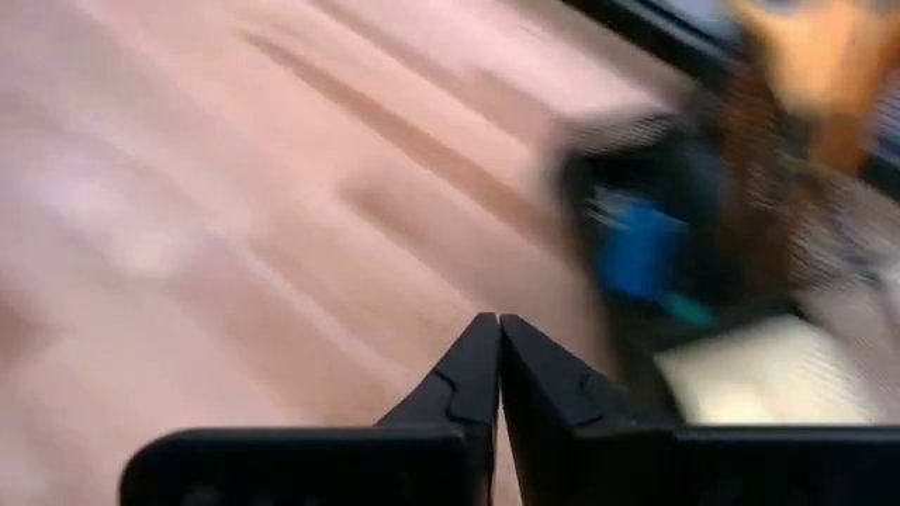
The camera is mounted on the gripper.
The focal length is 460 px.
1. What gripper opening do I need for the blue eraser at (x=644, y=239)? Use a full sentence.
The blue eraser at (x=644, y=239) is roughly 1.3 inches across.
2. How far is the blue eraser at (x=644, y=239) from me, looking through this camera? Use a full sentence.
The blue eraser at (x=644, y=239) appears at a camera distance of 8.8 inches.
